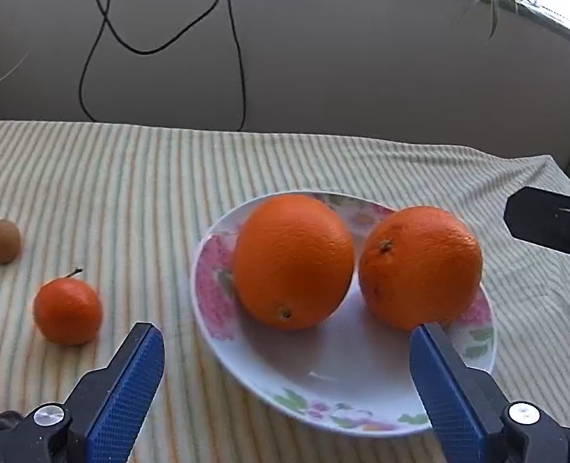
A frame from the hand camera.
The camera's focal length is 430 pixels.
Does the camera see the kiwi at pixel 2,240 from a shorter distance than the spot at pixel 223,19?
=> yes
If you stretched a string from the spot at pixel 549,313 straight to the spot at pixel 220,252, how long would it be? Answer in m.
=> I'd say 0.251m.
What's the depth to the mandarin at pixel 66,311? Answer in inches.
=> I'd say 7.2in.
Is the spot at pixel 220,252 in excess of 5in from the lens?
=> yes
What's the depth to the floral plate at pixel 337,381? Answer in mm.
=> About 211mm.
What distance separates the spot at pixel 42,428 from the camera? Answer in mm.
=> Around 69mm.
